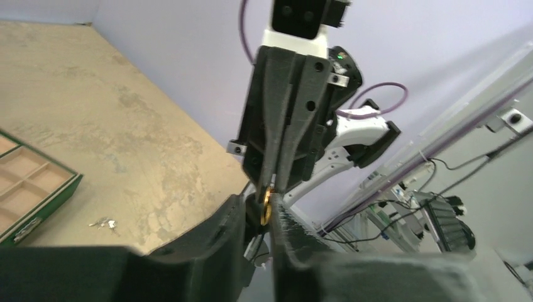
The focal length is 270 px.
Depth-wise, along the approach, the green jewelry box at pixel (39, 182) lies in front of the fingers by 0.161 m.
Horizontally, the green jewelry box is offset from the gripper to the left.
